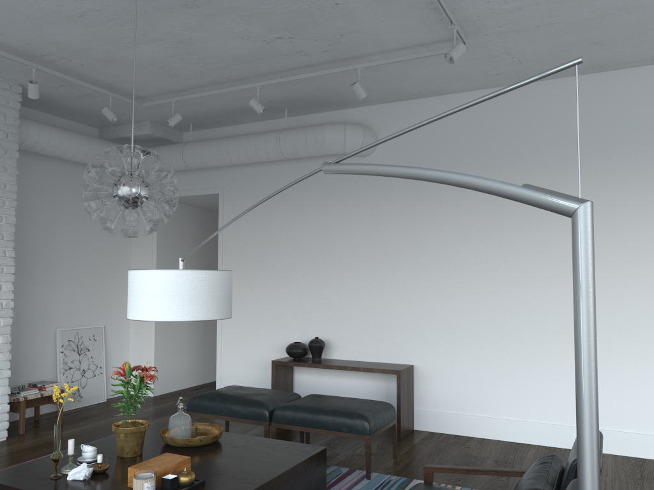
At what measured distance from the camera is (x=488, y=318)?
17.0ft

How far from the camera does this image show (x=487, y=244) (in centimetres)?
522

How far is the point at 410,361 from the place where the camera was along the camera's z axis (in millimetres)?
5487

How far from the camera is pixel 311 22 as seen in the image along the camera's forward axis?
12.9ft

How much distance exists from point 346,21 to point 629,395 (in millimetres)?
3716

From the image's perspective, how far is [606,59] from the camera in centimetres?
460

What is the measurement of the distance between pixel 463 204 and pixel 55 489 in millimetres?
4000

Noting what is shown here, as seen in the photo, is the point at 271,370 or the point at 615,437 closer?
the point at 615,437

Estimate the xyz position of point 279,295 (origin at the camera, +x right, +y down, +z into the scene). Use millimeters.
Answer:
(-520, 555, 6187)

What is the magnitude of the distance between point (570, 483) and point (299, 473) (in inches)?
61.2

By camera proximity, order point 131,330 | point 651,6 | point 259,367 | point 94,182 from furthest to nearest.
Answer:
point 131,330, point 259,367, point 651,6, point 94,182

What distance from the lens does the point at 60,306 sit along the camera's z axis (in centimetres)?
624

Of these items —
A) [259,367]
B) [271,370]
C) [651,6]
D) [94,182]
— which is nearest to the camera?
[94,182]

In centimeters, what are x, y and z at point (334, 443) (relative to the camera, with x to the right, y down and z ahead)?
(7, 174, 495)

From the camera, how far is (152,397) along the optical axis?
6844mm

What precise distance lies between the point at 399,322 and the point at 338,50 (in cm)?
263

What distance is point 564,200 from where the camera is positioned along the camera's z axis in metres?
0.80

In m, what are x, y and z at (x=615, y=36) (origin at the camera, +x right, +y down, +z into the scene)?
(2.12, -1.53, 4.16)

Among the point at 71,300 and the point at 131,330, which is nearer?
the point at 71,300

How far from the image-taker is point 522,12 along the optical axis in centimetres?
380

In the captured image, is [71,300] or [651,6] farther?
[71,300]

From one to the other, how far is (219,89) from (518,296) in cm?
335

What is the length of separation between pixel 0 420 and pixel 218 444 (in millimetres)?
2649
